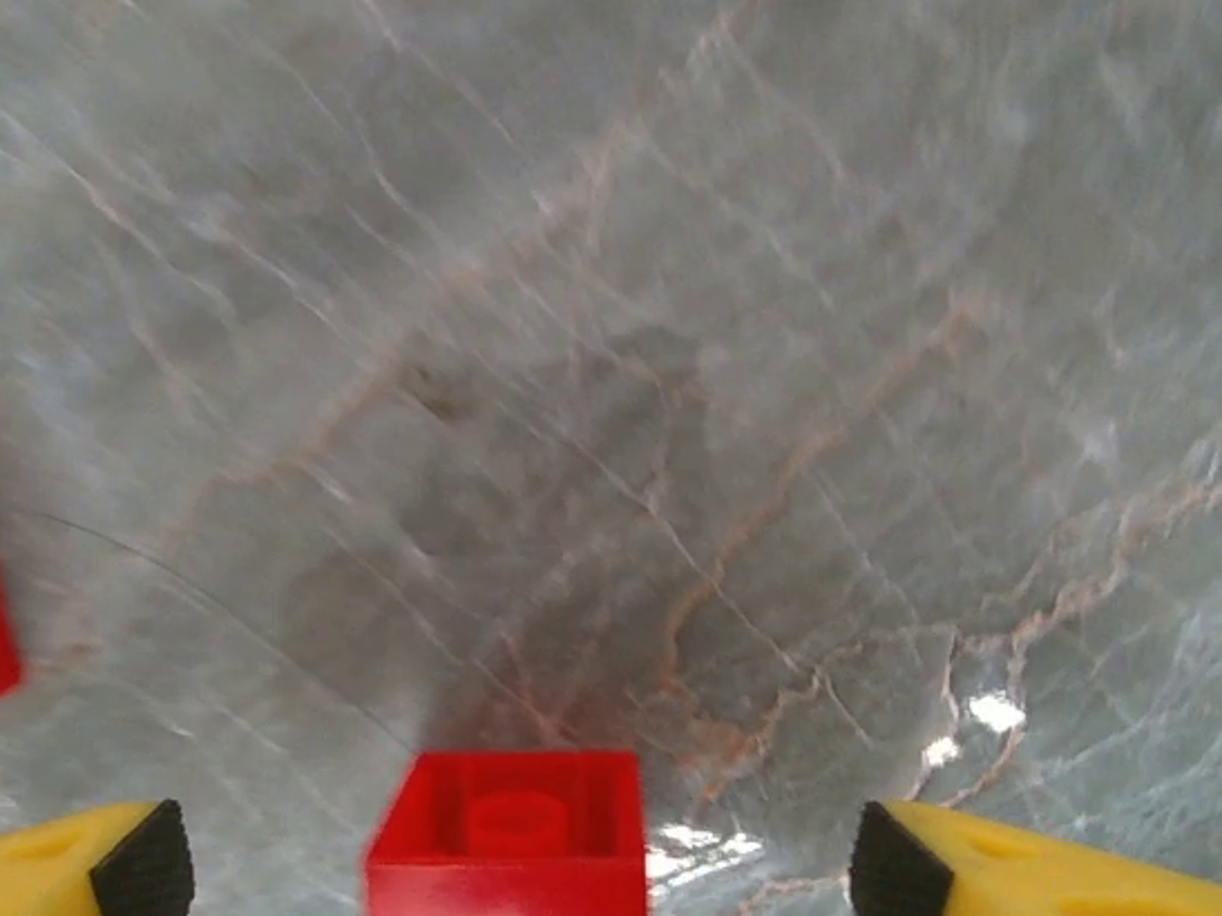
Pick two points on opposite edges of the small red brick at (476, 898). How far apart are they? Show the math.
True span ≈ 3.1 cm
Edges: (365, 898), (648, 898)
Apparent span = 648 - 365 = 283 px
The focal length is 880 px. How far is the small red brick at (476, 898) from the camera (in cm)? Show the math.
Distance from the camera = focal length × true span / apparent span = 880 × 3.1 / 283 = 9.6 cm
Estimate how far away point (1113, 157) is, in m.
0.11
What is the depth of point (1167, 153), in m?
0.11
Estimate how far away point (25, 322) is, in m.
0.12
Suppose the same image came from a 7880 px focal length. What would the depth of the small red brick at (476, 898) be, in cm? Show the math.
Distance from the camera = focal length × true span / apparent span = 7880 × 3.1 / 283 = 86.3 cm
